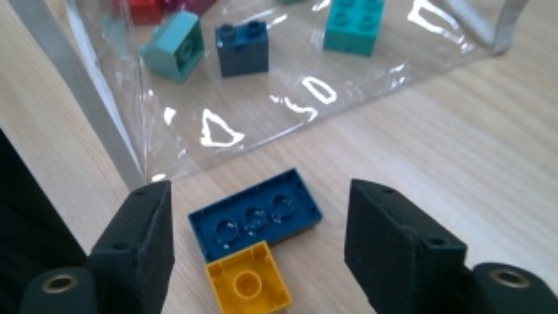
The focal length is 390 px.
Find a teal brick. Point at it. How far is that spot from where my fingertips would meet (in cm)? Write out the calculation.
Where the fingertips would meet: pixel (259, 204), depth: about 11.2 cm
Teal brick: pixel (352, 27), depth: about 23.7 cm
Forward = object depth - fingertip depth = 23.7 - 11.2 = 12.5 cm
Right of the fingertips: about 6.8 cm
Down from the fingertips: about -10.2 cm
Total distance = sqrt(forward^2 + right^2 + down^2) = sqrt(12.5^2 + 6.8^2 + (-10.2)^2) = 17.5 cm
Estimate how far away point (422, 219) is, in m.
0.079
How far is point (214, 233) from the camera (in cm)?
20.1
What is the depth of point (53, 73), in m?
0.276
